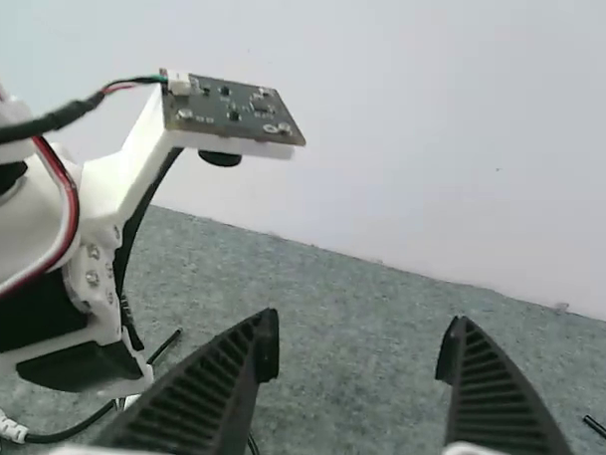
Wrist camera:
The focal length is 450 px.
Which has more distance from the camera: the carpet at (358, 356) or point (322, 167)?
Point (322, 167).
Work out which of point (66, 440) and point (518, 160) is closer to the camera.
Point (66, 440).
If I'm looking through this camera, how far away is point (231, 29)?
43.8 cm.
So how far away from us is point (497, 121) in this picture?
41.2 cm.
